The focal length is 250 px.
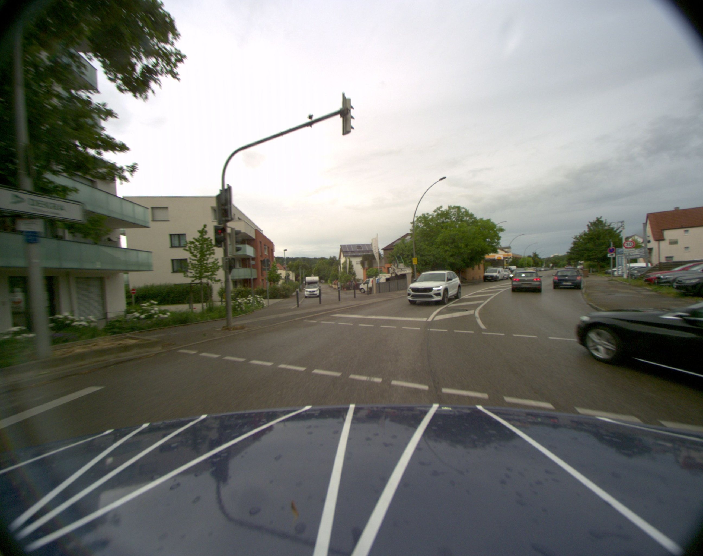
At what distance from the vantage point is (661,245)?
142 ft

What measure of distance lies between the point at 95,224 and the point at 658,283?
25.0 meters

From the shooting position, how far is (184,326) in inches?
343

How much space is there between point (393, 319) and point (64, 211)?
347 inches

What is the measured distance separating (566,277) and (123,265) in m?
29.2

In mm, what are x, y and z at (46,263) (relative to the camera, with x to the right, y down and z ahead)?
(-12545, -690, 10095)

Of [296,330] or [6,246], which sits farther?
[6,246]

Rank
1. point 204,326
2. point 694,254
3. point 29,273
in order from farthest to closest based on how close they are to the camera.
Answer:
point 694,254 > point 29,273 > point 204,326

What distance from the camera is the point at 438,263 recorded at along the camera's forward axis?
3401 centimetres

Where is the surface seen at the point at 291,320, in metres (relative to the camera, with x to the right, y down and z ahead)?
(-2.36, 1.51, 9.42)

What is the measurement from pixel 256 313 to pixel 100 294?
10.6 m

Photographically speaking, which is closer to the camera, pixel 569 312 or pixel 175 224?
pixel 569 312

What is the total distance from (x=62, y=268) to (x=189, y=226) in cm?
1943

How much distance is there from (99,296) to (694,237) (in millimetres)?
76876

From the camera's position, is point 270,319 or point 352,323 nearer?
point 352,323

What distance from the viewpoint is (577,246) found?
136 ft

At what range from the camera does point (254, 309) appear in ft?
40.4

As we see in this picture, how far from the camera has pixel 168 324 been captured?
27.8 feet

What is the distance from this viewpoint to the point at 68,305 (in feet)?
42.2

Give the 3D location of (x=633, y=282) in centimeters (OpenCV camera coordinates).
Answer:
(2264, 14, 1992)

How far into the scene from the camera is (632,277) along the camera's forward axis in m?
21.3

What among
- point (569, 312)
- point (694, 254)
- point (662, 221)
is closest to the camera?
point (569, 312)

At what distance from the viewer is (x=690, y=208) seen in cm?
4315
